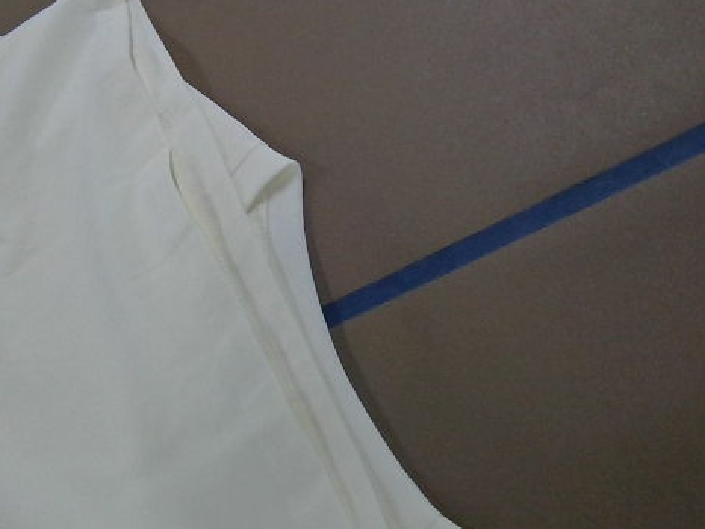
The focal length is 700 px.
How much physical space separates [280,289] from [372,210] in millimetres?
50

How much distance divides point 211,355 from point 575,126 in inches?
6.77

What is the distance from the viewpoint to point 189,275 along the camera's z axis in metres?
0.309

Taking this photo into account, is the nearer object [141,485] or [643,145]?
[643,145]

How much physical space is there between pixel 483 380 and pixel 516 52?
0.439 feet

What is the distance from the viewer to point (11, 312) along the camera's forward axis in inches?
13.56

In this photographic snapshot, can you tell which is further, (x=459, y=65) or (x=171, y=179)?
(x=171, y=179)

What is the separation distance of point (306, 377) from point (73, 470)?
0.376 ft

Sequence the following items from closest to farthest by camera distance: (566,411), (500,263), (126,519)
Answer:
1. (566,411)
2. (500,263)
3. (126,519)

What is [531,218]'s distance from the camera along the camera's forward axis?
264 mm

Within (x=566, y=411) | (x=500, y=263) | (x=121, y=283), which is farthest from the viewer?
(x=121, y=283)

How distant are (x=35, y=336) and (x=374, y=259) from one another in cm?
17.3

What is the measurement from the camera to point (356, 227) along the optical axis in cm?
29.0

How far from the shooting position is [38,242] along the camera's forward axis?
353 mm

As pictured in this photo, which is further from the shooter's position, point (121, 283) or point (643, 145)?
point (121, 283)

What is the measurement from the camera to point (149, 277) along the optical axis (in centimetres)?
31.8

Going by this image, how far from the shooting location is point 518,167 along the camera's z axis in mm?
271

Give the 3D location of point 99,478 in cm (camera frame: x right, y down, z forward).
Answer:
(-10.7, 9.0, 29.6)

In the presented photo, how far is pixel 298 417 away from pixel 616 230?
0.136 metres

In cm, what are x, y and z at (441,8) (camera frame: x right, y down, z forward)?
(3.9, -11.3, 30.4)

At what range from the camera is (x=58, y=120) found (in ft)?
1.221

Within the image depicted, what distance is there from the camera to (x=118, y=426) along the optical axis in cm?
30.0

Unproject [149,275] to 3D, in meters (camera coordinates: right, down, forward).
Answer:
(-0.093, 0.005, 0.318)
